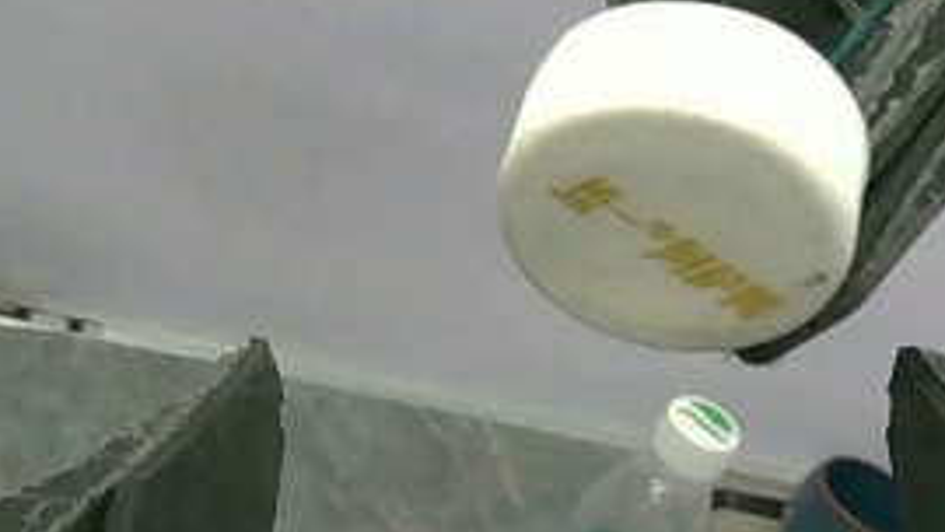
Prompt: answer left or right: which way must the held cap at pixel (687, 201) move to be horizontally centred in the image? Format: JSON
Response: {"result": "left"}

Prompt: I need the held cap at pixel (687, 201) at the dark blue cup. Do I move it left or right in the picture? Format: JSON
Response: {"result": "right"}

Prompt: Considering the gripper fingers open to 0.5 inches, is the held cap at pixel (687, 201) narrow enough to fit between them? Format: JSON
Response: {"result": false}

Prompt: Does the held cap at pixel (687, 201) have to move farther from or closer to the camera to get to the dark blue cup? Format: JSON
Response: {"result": "farther"}

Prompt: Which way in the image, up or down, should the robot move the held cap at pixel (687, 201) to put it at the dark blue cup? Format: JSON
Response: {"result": "down"}

